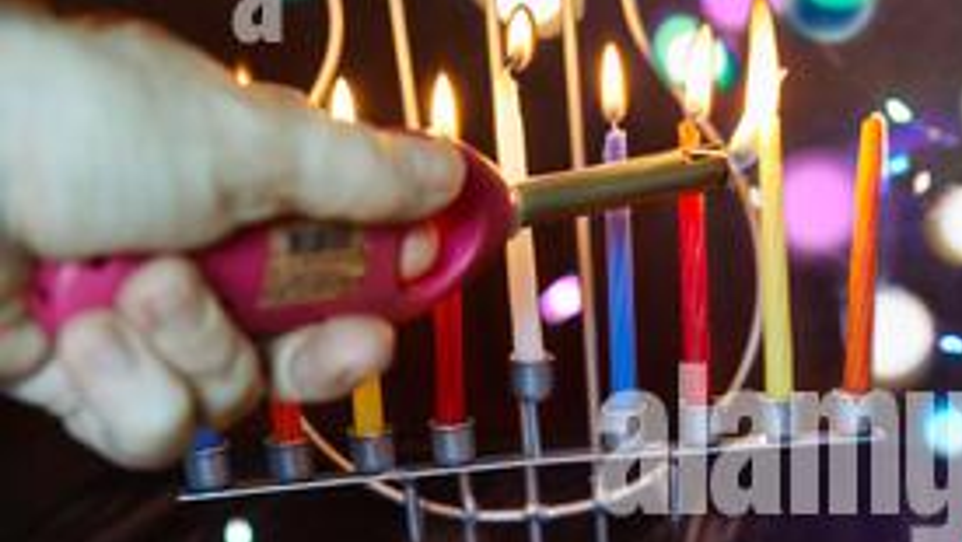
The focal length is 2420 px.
Which of these two is further from the camera: the pink lighter, the red candle at pixel (694, 232)? -> The red candle
Depth reading at the lit candle at pixel (771, 201), in cm? -> About 72.9 cm
Does the gap between the lens and point (134, 243) exceed 80 cm? -> No
Range to the orange candle at pixel (865, 257), in cm? -> About 75.2 cm
Guess how far point (43, 326) is from the lens. Use cm. -> About 54.5 cm
depth of point (400, 246)
Use cm. -> About 57.6 cm
Checking: how far is the lit candle at pixel (771, 201) from the orange candle at pixel (865, 257), in cm? -> About 4.0 cm
